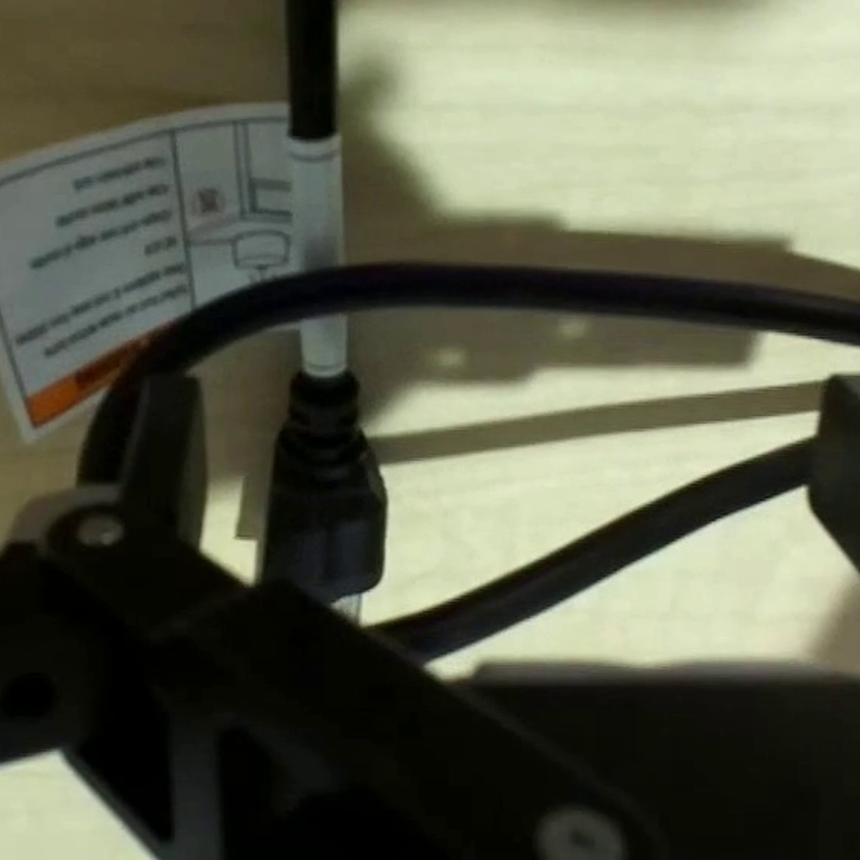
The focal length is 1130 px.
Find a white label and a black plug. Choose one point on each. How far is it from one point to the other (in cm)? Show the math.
White label: at (122, 223), depth ≈ 19.1 cm
Black plug: at (330, 494), depth ≈ 20.2 cm
Offset across the image ≈ 5.9 cm
Depth offset = 20.2 − 19.1 = 1.1 cm
Distance = √(offset across the image² + depth offset²) = √(5.9² + 1.1²) = 6.0 cm
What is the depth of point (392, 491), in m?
0.221
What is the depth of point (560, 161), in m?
0.189
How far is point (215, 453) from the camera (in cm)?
21.7
